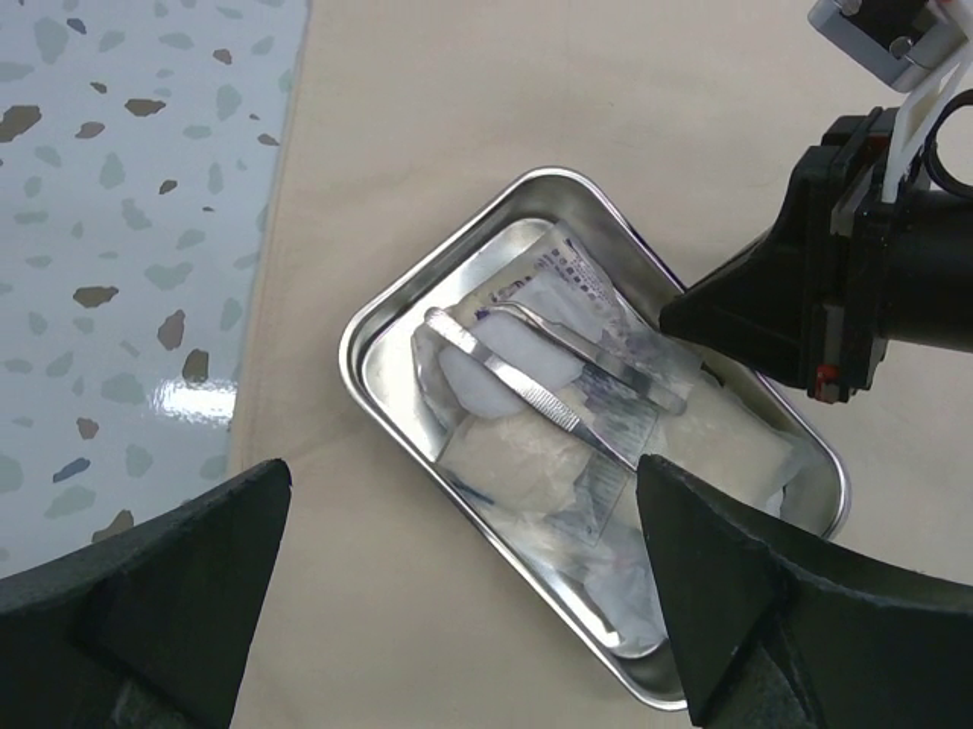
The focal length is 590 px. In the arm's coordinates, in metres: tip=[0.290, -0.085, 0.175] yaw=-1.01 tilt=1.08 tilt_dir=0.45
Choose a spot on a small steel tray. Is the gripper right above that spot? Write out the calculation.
Small steel tray: pixel (549, 196)
Spot straight below the gripper: (410, 487)
Gap right in the picture ≈ 0.068 m
Gap up in the picture ≈ 0.158 m
Picture right, in the arm's axes = (cos(yaw), sin(yaw)) = (cos(-1.01), sin(-1.01)) = (0.532, -0.847)
Picture up, in the arm's axes = (-sin(yaw), cos(yaw)) = (0.847, 0.532)
Move = gap right * picture right + gap up * picture up = 0.068 * (0.532, -0.847) + 0.158 * (0.847, 0.532) = (0.170, 0.026) m
Target = tip + move = (0.290, -0.085) + (0.170, 0.026) = (0.460, -0.059) m
Distance to move = sqrt(0.170^2 + 0.026^2) = 0.172 m
Lined up (within 0.02 m)? 0.172 >= 0.02, so no
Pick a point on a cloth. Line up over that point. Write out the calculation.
Cloth: pixel (687, 105)
Spot straight below the gripper: (410, 487)
Gap right in the picture ≈ 0.173 m
Gap up in the picture ≈ 0.249 m
Picture right, in the arm's axes = (cos(yaw), sin(yaw)) = (cos(-1.01), sin(-1.01)) = (0.532, -0.847)
Picture up, in the arm's axes = (-sin(yaw), cos(yaw)) = (0.847, 0.532)
Move = gap right * picture right + gap up * picture up = 0.173 * (0.532, -0.847) + 0.249 * (0.847, 0.532) = (0.303, -0.014) m
Target = tip + move = (0.290, -0.085) + (0.303, -0.014) = (0.593, -0.099) m
Distance to move = sqrt(0.303^2 + (-0.014)^2) = 0.303 m
Lined up to begin with (within 0.02 m)? 0.303 >= 0.02, so no
